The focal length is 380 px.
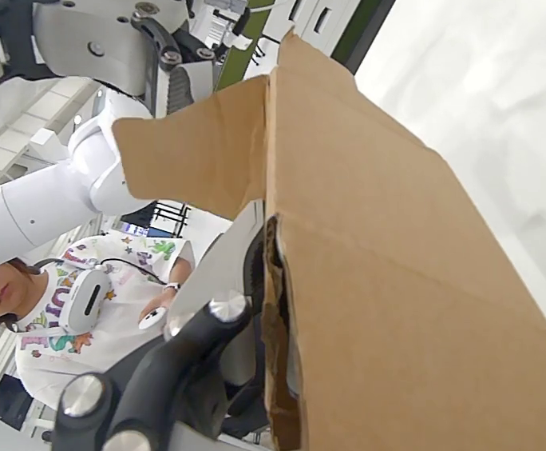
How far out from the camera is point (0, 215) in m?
0.456

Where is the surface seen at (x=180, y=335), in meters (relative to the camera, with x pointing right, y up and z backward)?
(-0.019, -0.022, -0.079)

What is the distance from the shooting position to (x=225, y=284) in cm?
9.4

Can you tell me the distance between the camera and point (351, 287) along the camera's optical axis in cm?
7.0

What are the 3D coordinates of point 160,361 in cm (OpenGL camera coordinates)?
(-2.1, -2.5, -7.3)

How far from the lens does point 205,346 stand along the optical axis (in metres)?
0.078

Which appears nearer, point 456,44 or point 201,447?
point 201,447

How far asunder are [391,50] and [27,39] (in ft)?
1.273

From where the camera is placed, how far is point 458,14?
31.5cm

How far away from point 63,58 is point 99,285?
0.830 meters

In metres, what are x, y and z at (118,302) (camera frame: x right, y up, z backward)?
(-0.369, -0.179, -0.927)

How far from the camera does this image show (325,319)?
6.5cm

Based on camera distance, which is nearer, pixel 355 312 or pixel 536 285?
pixel 355 312

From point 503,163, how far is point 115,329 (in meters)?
0.885

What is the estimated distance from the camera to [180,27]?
180 millimetres

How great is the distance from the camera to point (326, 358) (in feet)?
0.204

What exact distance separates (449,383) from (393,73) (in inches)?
16.44

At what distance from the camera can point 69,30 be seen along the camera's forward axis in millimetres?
167

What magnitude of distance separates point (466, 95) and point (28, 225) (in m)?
0.500

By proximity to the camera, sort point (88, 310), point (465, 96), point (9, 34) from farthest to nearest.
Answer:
point (88, 310), point (465, 96), point (9, 34)

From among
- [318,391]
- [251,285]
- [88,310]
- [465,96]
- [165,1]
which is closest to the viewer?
[318,391]

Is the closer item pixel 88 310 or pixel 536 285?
pixel 536 285
